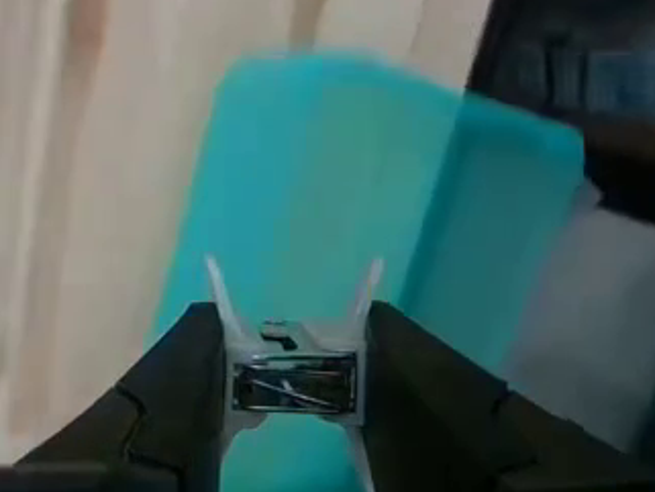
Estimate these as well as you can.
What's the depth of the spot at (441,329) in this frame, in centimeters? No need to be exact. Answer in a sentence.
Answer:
In this image, the depth of the spot at (441,329) is roughly 40 centimeters.
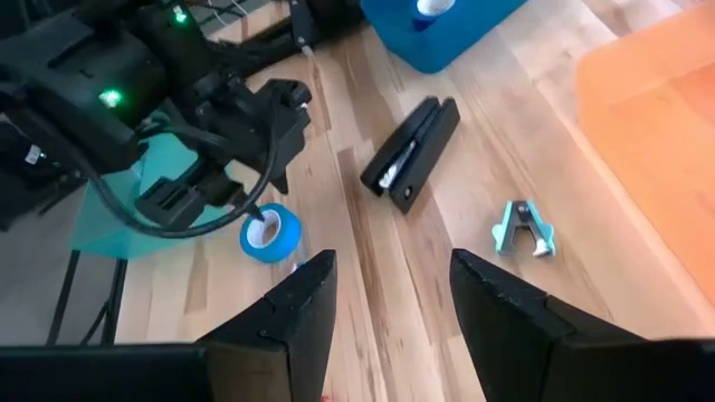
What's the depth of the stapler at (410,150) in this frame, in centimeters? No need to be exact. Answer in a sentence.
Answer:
In this image, the depth of the stapler at (410,150) is roughly 36 centimeters.
